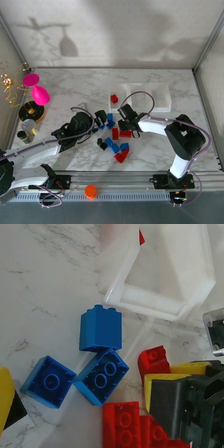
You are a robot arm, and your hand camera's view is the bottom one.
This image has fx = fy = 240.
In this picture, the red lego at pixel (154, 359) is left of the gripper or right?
Right.
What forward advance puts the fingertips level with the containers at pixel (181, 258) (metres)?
0.251 metres.
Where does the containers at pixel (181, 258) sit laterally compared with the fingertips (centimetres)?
Right by 6.3 centimetres.
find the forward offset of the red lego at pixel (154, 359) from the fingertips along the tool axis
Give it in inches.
5.7 inches.
